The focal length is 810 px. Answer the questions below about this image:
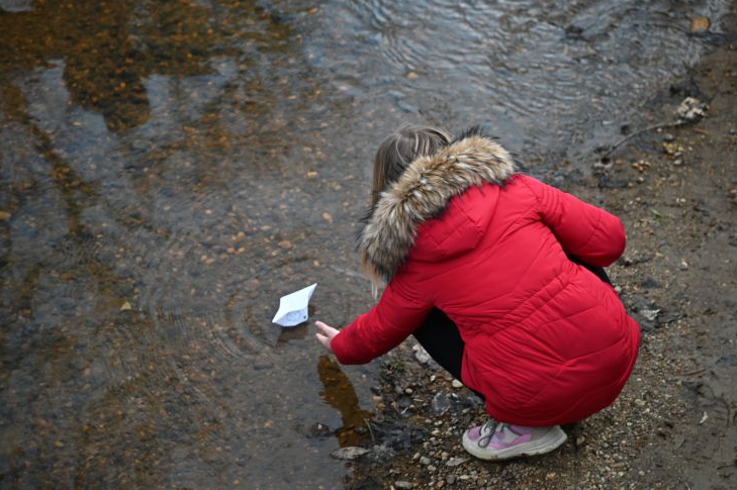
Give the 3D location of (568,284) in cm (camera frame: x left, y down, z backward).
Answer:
(-65, 13, -265)

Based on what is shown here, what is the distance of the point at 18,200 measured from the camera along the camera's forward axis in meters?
4.30

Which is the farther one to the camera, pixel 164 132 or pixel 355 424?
pixel 164 132

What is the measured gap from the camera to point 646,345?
11.3 ft

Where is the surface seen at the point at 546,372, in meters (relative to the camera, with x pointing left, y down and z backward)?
(-0.58, 0.41, -2.62)

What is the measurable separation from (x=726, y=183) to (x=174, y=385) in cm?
295

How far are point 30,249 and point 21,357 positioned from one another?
69 centimetres

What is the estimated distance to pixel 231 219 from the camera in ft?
13.9

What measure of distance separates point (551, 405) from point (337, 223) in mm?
1812

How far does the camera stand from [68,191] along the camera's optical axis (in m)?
4.37

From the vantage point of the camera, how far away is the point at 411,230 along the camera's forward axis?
2.62m

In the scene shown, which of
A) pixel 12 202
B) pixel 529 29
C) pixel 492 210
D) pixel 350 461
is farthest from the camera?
pixel 529 29

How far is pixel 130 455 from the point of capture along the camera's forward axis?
323 centimetres

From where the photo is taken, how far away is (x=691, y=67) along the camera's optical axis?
509cm

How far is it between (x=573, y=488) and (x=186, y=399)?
5.30 feet

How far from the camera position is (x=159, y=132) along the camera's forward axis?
471cm

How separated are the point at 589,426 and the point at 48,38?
4251 mm

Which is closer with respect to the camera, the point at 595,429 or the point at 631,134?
the point at 595,429

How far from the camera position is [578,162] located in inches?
178

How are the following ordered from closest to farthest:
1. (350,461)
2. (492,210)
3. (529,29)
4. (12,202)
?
(492,210)
(350,461)
(12,202)
(529,29)

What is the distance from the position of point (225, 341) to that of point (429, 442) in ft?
3.45

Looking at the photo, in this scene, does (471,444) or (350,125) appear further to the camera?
(350,125)

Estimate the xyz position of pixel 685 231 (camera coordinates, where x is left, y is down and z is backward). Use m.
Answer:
(-1.56, -0.06, -3.98)
